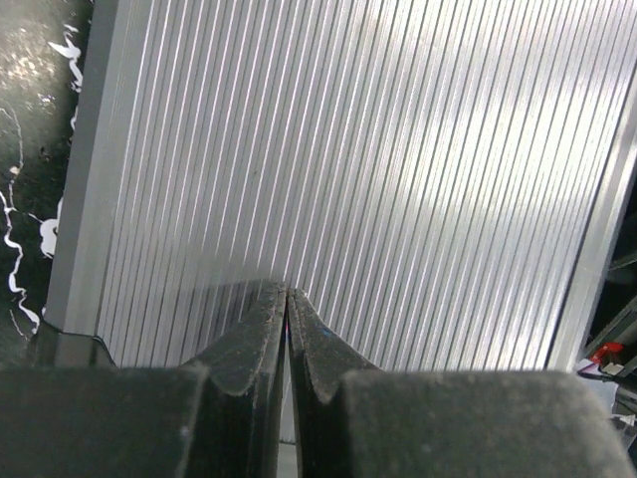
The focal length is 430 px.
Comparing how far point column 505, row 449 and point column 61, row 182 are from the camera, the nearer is point column 505, row 449.
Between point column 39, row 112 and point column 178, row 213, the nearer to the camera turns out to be point column 178, row 213.
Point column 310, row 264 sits 14.6 cm from the camera.
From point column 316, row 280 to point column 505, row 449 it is 11.7 cm.
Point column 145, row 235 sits 14.3 cm from the camera.
